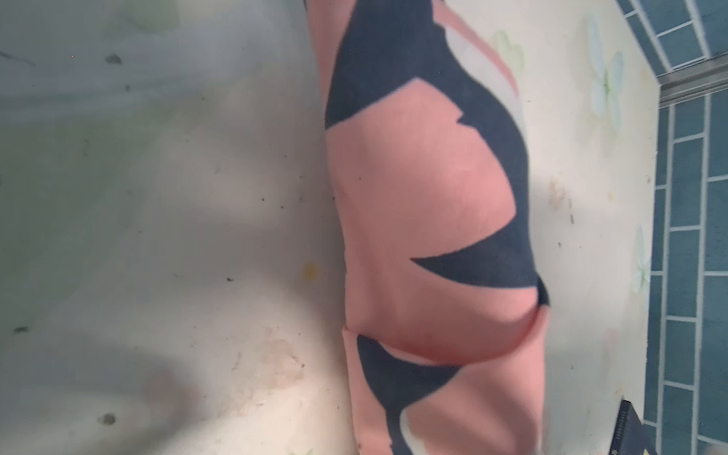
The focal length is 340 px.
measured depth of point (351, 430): 13.9cm
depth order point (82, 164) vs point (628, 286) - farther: point (628, 286)
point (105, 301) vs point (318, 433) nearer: point (105, 301)
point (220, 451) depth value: 11.2cm
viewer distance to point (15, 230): 9.2cm
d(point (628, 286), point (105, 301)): 47.0cm
